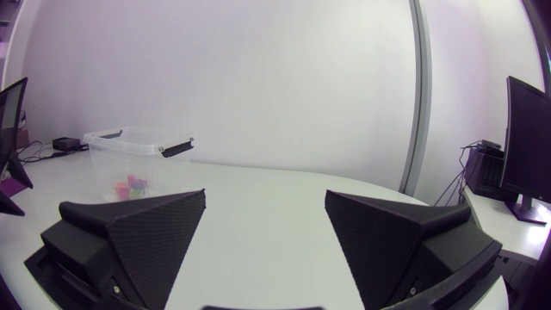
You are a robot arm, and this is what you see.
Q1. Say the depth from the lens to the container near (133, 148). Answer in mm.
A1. About 312 mm from the camera.

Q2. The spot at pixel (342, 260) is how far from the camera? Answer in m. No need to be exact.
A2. 0.30 m or so.

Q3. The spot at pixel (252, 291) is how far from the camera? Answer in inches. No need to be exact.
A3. The spot at pixel (252, 291) sits about 9 in away.

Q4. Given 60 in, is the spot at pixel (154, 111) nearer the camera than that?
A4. yes

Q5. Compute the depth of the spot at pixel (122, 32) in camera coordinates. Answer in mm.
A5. Roughly 667 mm from the viewpoint.

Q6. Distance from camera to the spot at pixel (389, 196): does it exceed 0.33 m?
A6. yes

